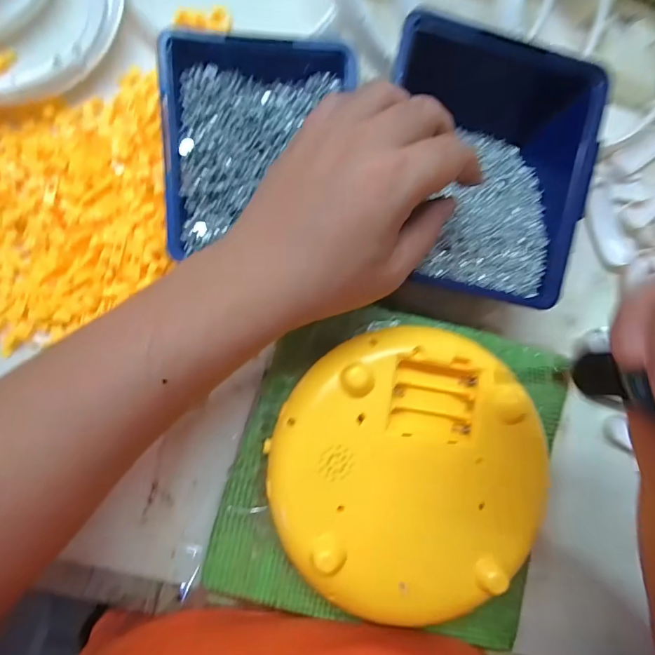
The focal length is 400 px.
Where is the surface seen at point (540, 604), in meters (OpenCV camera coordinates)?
(0.163, 0.212, 0.303)

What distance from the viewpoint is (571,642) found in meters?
0.296

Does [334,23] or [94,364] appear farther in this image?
[334,23]

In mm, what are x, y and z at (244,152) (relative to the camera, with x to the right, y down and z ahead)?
(-55, -115, 261)

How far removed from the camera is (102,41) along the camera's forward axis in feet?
0.910

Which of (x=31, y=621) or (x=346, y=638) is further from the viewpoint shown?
(x=31, y=621)

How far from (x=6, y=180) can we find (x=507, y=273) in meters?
0.347

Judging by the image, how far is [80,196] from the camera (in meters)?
0.267

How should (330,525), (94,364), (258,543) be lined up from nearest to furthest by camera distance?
(94,364)
(330,525)
(258,543)

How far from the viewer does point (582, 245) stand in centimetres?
33.5

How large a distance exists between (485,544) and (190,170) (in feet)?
0.967

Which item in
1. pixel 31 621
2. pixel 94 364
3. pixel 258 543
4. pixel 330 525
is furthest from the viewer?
pixel 31 621

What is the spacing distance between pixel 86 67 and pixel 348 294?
256 millimetres

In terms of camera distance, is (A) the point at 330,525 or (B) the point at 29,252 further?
(B) the point at 29,252

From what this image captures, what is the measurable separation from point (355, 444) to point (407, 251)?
117 mm

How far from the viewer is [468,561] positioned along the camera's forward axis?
240 millimetres

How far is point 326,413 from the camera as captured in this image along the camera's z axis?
0.781ft

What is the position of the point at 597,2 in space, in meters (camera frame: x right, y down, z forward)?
(0.212, -0.256, 0.312)

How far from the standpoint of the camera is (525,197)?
0.945ft

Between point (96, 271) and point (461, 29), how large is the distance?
284 millimetres

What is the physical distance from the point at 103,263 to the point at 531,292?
11.48 inches

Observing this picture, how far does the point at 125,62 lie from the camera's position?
284 mm

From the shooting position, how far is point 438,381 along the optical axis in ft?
0.871
